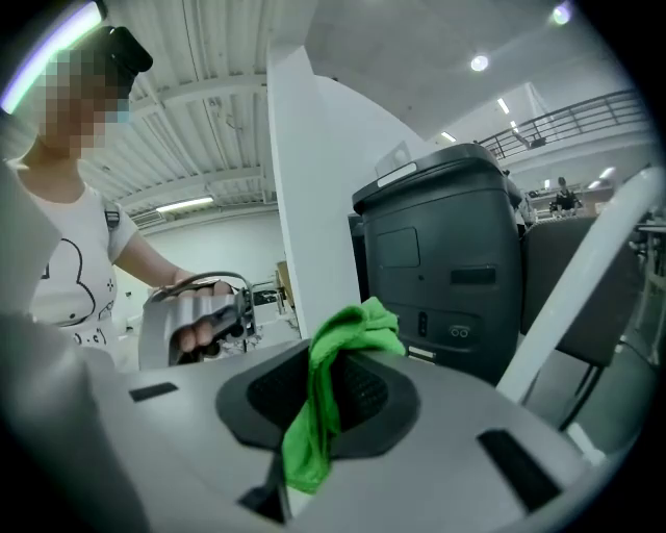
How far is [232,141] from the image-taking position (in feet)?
5.10

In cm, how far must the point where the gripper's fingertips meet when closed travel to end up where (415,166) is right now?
44.1

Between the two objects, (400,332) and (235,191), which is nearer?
(400,332)

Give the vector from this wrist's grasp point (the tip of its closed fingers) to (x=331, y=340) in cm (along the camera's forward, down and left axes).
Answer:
(-1.8, -0.8, -1.1)

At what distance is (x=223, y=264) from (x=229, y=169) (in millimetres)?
1980

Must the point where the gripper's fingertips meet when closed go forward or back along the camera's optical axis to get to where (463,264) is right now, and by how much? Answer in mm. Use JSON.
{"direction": "forward", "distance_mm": 220}

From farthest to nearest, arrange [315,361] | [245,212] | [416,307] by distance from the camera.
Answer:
[245,212]
[416,307]
[315,361]

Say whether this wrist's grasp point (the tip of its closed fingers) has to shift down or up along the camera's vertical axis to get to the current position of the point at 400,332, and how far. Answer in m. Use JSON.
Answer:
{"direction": "down", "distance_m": 0.195}

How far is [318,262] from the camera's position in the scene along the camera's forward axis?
1.803 feet

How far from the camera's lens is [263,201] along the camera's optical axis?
3.39m

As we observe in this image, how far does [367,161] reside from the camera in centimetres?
169.1

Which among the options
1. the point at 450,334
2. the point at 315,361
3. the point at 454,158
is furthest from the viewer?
the point at 450,334

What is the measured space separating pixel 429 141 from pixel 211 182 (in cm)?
564.3

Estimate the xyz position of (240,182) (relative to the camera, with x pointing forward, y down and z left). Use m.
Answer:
(2.598, -1.582, 1.608)

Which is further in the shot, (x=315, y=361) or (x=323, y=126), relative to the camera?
(x=323, y=126)

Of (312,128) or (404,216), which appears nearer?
(404,216)

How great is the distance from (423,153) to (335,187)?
8.810 feet

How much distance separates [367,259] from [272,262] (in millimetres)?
3184

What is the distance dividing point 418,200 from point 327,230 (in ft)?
1.03

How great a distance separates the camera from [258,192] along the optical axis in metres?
3.12

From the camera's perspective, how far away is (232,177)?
2.18 metres

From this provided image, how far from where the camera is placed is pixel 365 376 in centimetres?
6.7

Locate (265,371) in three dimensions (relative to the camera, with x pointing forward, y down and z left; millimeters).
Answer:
(61, 48, 27)

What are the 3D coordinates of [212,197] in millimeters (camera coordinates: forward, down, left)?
(2377, -1241, 2043)

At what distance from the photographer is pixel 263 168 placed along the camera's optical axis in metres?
2.08

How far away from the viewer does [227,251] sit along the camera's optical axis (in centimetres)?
316.9

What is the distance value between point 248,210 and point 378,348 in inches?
150.92
